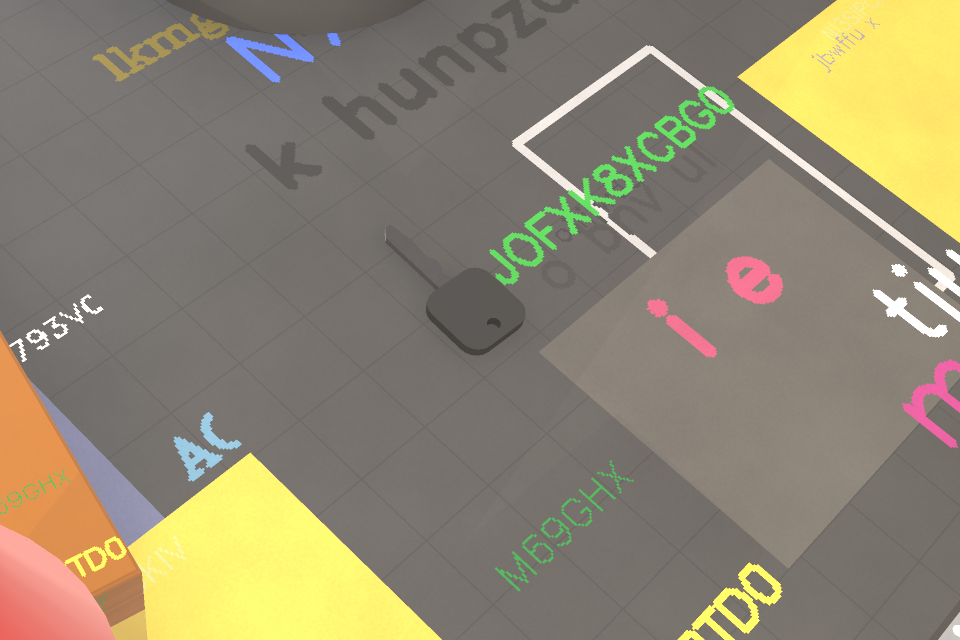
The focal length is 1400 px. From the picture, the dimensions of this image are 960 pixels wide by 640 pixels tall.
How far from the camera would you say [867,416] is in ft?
1.30

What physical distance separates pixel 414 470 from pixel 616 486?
5.4 cm

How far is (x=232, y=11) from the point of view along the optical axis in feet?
1.42

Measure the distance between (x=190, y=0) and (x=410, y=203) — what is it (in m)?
0.10

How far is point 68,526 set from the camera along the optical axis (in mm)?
277

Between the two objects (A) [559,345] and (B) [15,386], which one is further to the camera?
(A) [559,345]

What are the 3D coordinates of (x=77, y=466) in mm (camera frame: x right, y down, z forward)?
(-82, 30, 284)

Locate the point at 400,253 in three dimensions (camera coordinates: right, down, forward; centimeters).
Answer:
(-2.3, -1.9, 40.0)

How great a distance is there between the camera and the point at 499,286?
39.8cm

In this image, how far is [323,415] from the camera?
1.209 feet

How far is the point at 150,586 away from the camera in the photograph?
33.4 cm

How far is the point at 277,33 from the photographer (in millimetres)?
439

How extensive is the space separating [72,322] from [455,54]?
0.15 metres

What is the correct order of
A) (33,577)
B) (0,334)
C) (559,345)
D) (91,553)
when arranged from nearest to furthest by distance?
(33,577) → (91,553) → (0,334) → (559,345)

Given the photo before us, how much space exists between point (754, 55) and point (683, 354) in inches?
5.13

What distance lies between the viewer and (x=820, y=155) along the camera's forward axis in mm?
453

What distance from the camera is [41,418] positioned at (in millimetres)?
289

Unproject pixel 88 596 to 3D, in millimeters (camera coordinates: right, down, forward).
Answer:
(-52, 37, 185)

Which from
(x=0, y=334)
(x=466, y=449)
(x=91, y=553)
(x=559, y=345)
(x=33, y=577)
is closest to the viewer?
(x=33, y=577)

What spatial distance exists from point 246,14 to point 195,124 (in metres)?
0.04

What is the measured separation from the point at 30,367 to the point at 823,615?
0.703 feet

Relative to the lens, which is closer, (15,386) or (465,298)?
(15,386)

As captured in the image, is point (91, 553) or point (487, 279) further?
point (487, 279)
